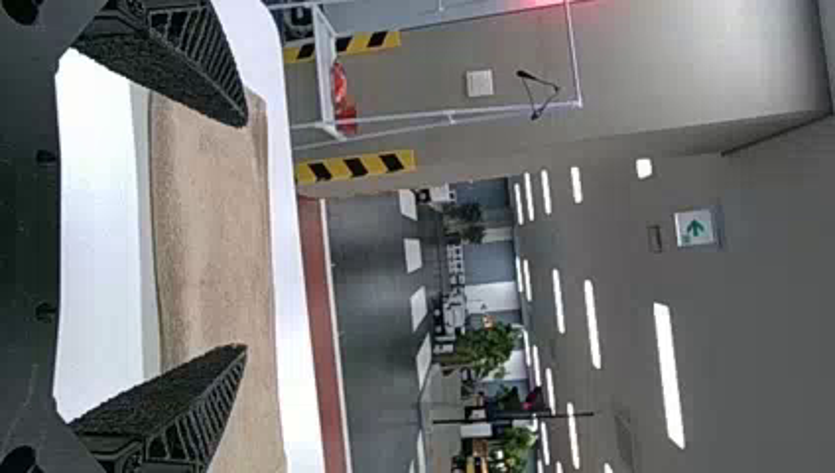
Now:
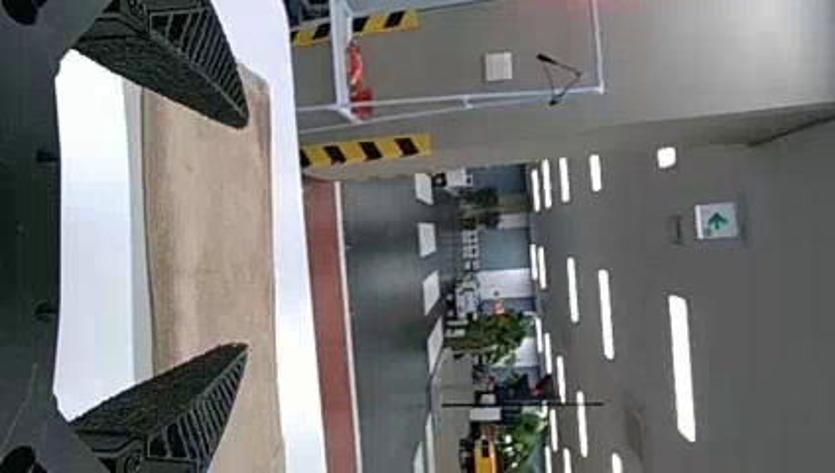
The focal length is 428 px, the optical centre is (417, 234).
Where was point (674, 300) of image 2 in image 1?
[658, 308]
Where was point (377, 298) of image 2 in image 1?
[365, 314]
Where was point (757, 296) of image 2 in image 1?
[737, 301]
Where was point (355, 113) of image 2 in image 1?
[340, 130]
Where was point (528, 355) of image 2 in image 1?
[517, 368]
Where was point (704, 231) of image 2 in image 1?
[683, 238]
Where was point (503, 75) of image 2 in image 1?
[484, 91]
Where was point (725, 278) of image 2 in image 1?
[706, 284]
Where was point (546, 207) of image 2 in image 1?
[529, 220]
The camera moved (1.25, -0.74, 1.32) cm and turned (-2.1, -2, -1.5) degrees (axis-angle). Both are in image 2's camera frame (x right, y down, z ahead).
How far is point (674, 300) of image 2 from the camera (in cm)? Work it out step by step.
Match in image 1: (658, 308)
Lens distortion: small
With the camera's turn undone = (658, 308) rotated by (2.1, 2, 1.5) degrees = (675, 300)
Shift in x = 675 - 674 = 1 px, too small to triangulate
Estimated depth ≈ 378.0 cm
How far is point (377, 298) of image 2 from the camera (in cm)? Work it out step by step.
Match in image 1: (365, 314)
Lens distortion: small
With the camera's turn undone = (365, 314) rotated by (2.1, 2, 1.5) degrees = (379, 296)
Shift in x = 379 - 377 = 2 px, too small to triangulate
Estimated depth ≈ 414.4 cm
